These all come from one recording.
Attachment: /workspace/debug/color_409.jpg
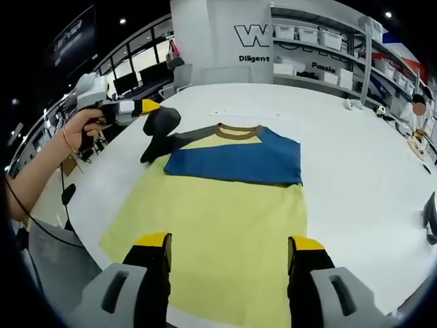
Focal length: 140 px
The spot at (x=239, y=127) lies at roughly 40.7 centimeters from the camera.
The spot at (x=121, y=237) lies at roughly 20.0 centimeters from the camera.
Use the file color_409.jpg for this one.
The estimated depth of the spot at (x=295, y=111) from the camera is 48.6 centimeters.
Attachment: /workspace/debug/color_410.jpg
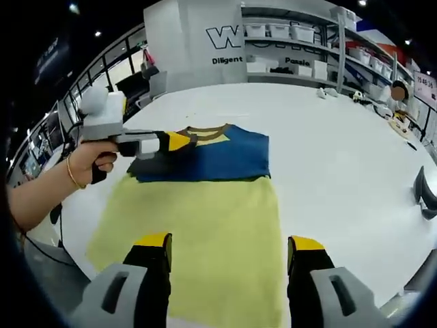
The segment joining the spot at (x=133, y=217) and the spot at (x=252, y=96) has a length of 67.1 centimeters.
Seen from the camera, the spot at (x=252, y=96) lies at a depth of 62.1 centimeters.
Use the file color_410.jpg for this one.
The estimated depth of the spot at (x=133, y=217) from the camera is 22.2 centimeters.
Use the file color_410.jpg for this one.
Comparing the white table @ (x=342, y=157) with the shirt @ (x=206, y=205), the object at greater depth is the white table.
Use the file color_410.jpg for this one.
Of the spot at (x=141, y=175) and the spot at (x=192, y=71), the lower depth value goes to the spot at (x=141, y=175).
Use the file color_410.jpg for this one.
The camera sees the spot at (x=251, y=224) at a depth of 19.8 centimeters.
